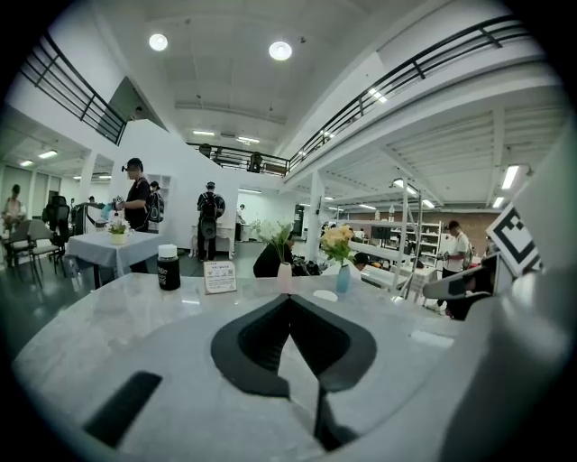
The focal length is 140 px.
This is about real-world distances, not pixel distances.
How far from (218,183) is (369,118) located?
11.584ft

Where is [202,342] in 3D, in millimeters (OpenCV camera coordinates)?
(-193, 258, 220)

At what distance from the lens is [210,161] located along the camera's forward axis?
3.131 m

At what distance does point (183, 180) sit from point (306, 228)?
4.859m

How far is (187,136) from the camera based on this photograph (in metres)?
4.618

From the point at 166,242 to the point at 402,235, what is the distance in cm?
447.0

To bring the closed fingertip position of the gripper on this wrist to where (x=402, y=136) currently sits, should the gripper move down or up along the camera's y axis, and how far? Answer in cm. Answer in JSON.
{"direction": "up", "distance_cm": 135.4}

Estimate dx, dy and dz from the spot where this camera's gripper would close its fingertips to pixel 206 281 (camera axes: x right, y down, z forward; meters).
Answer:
(-0.300, 0.143, 0.315)

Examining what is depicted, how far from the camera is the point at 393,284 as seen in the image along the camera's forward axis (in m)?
1.362

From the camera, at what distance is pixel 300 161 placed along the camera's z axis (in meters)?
4.572

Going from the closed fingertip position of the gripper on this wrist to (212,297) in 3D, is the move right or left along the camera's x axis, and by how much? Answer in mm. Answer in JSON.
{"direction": "left", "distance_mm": 275}

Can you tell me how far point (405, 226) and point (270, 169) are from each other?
501.1cm

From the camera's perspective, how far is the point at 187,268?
2111 mm

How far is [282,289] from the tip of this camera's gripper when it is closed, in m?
0.424

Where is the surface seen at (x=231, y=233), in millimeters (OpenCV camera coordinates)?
(-1397, 149, 3161)

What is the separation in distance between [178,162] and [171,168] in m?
0.228

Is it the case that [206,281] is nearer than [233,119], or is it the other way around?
[206,281]

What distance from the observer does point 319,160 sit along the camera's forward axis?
9.958 feet

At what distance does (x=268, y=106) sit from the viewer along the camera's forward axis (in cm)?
447.1

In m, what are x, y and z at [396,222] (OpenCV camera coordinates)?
(1.325, -0.058, 1.430)

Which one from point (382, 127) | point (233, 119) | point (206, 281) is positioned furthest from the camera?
point (233, 119)

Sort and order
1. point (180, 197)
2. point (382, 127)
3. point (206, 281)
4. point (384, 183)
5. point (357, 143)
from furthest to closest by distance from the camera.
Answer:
point (384, 183), point (180, 197), point (357, 143), point (382, 127), point (206, 281)

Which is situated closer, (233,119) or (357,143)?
(357,143)

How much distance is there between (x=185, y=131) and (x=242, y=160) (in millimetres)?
3419

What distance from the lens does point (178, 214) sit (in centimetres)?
275.7

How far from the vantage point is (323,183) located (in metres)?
3.269

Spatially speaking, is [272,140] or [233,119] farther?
[272,140]
